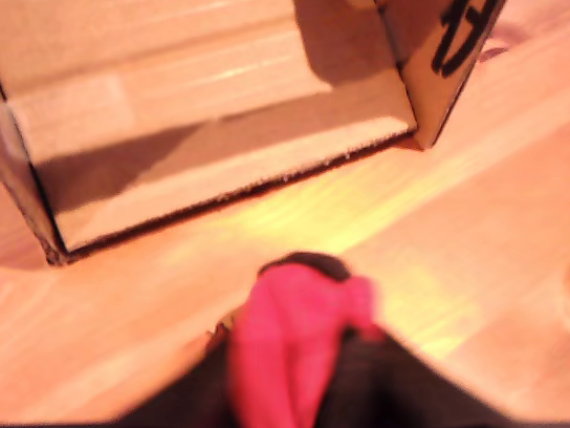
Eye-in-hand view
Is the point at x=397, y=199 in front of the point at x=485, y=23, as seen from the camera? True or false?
False
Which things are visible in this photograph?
An open cardboard box, a pink item, dark gripper jaws and a wooden surface.
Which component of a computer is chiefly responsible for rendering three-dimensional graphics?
The graphics processing unit.
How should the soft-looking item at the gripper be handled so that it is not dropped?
Keep the jaws firmly closed on it until it is over the intended place of release.
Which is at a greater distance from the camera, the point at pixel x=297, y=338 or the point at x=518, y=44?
the point at x=518, y=44
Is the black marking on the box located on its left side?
No, it is on the right side.
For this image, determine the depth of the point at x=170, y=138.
I'd estimate 6.3 inches.
